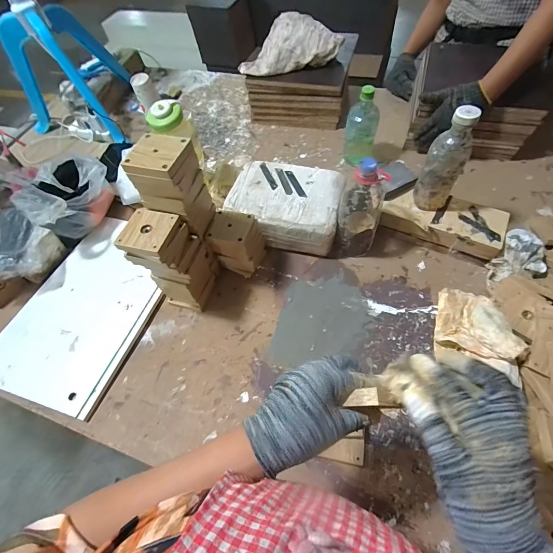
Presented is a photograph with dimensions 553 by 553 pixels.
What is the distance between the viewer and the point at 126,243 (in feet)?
1.584

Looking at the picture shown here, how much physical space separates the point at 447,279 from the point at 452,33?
791 millimetres

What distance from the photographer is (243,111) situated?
40.74 inches

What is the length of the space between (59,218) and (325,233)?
0.586m

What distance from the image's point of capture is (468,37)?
878 millimetres

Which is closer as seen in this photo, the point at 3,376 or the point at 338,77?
the point at 3,376

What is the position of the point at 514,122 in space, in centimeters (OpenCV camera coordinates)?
(58.6, -37.8, 73.8)

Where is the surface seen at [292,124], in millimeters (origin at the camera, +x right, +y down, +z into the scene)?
(51, -490, 967)

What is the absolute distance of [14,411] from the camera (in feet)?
4.259

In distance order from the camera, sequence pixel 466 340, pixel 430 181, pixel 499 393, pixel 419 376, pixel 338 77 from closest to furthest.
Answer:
pixel 499 393 → pixel 419 376 → pixel 466 340 → pixel 430 181 → pixel 338 77

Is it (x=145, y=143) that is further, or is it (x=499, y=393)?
(x=145, y=143)

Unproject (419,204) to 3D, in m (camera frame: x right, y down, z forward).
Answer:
(0.325, -0.164, 0.680)

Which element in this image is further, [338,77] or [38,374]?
[338,77]

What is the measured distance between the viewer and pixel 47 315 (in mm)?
647

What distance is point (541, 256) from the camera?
613mm

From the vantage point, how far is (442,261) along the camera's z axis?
0.700 m

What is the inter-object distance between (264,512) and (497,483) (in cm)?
16.3

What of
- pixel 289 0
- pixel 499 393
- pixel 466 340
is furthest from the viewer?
pixel 289 0

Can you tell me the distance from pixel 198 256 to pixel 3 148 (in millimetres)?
645

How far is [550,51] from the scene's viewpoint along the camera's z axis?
0.930 meters

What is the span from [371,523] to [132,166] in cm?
49.9

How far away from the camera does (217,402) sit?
1.811 ft

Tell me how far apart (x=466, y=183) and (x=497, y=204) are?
0.308 feet
